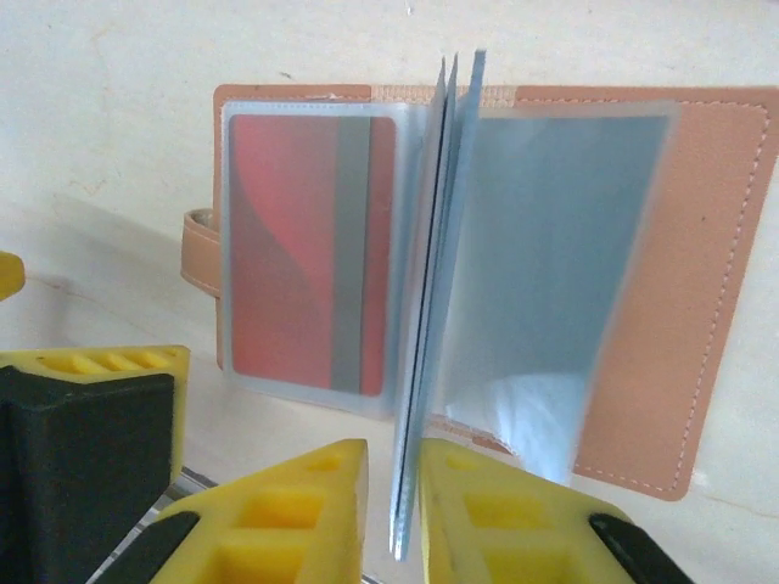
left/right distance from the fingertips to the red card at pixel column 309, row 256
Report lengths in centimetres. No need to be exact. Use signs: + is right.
-3
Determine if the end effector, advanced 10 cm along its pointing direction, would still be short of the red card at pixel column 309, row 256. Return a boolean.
False
